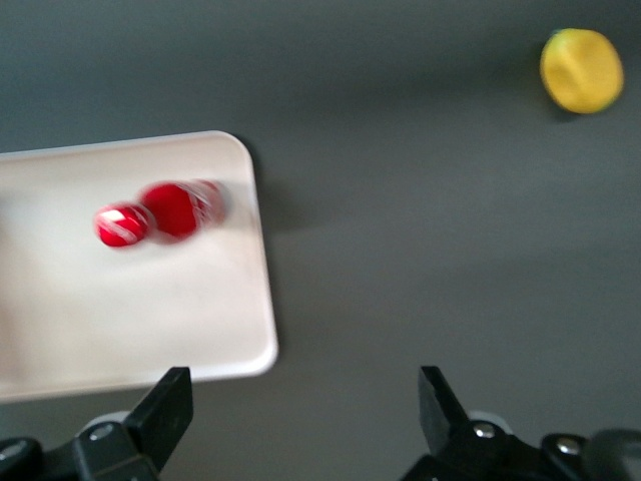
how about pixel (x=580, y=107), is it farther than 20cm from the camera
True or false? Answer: True.
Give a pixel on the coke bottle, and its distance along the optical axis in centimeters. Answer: (x=175, y=209), 27.9cm
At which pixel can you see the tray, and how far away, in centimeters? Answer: (x=130, y=321), 42.1cm
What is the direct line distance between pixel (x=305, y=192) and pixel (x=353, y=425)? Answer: That's roughly 27.4cm.
